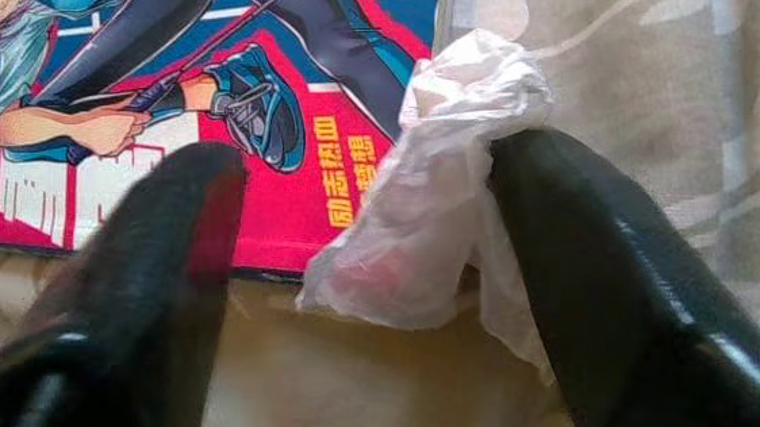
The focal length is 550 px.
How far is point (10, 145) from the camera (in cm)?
17.0
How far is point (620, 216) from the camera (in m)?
0.065
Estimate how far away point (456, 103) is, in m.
0.101
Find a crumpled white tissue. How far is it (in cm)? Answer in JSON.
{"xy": [430, 184], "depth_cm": 10.0}
